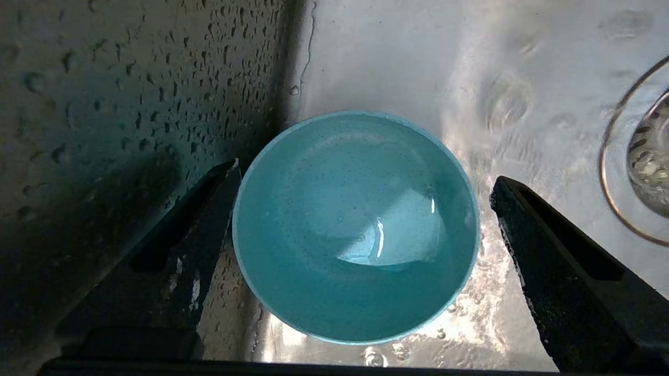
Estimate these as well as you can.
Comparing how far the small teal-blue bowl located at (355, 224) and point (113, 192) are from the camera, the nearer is point (113, 192).
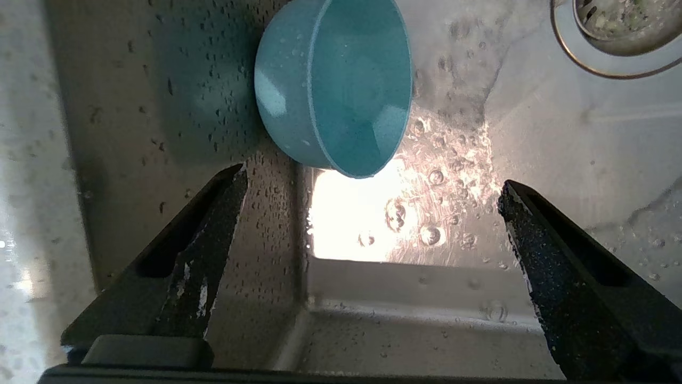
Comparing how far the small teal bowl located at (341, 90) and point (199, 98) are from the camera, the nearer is point (199, 98).
